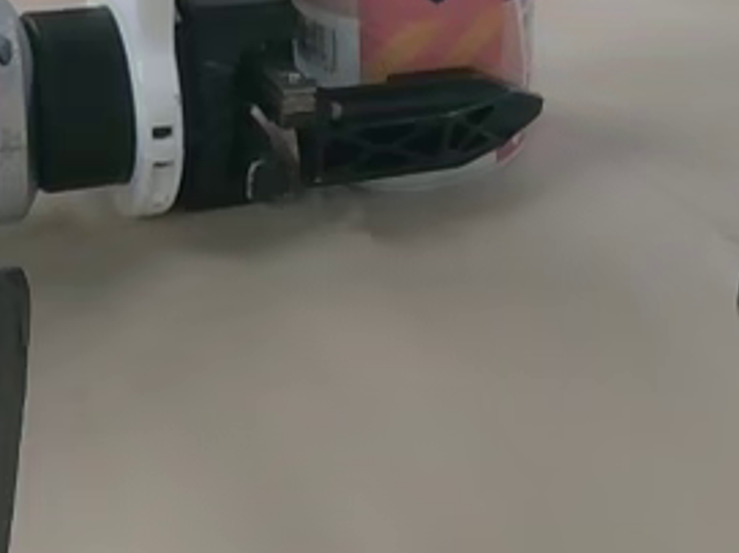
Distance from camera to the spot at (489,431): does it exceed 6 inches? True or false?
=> True
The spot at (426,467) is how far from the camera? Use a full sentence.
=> The spot at (426,467) has a depth from the camera of 9.0 inches.
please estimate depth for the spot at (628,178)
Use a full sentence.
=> Measured from the camera, the spot at (628,178) is 12.7 inches away.
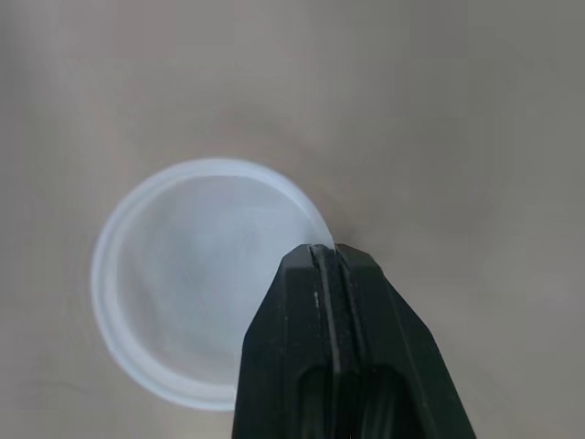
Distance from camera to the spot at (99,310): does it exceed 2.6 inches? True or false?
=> True
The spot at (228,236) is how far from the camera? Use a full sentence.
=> The spot at (228,236) has a depth from the camera of 4.1 inches.
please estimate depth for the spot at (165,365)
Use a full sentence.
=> Measured from the camera, the spot at (165,365) is 4.0 inches away.
